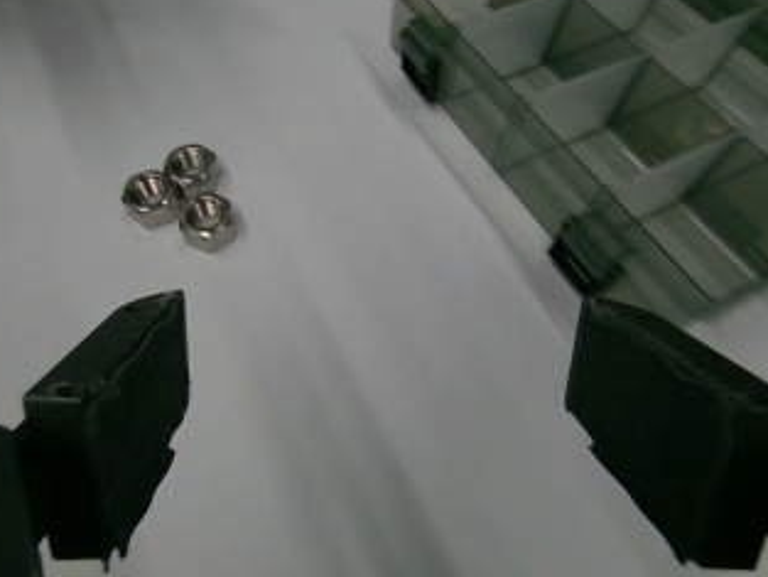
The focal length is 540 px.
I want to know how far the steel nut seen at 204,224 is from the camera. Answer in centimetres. 22 centimetres.
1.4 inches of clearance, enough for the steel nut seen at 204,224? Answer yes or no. Yes.
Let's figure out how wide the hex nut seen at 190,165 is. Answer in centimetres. 2 centimetres.
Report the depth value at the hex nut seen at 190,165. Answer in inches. 9 inches.
